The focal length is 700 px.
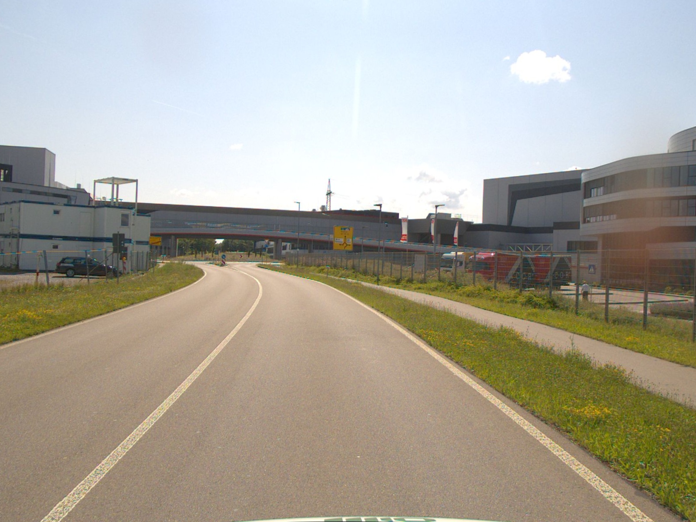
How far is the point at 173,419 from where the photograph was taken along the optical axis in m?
6.69

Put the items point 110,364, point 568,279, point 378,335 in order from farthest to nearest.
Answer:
1. point 568,279
2. point 378,335
3. point 110,364

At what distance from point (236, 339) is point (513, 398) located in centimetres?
651

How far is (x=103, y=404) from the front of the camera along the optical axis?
7.34 metres

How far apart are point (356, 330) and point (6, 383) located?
7722mm

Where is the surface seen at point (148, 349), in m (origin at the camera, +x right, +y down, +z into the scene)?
(-3.32, 1.41, 11.67)

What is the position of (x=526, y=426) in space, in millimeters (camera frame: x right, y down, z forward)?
(1633, 1447, 6466)

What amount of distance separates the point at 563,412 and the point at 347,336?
23.2ft

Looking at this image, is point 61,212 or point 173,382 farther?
point 61,212

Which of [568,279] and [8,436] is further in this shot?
[568,279]

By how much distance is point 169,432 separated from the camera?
6225 mm

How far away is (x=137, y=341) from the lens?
1266 centimetres

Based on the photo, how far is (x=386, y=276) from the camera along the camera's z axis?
49.1 metres

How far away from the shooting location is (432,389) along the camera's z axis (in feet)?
27.8

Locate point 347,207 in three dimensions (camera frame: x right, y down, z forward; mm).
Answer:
(-42, -5115, 70398)

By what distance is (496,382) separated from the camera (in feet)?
29.5

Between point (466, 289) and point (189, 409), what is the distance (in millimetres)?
25668

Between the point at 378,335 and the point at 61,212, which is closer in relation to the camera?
the point at 378,335

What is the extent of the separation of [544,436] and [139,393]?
176 inches

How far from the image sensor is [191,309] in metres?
20.2

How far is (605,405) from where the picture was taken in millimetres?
7246

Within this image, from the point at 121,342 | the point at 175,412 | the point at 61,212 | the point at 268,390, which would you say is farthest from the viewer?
the point at 61,212

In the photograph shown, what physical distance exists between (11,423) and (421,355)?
20.7 feet
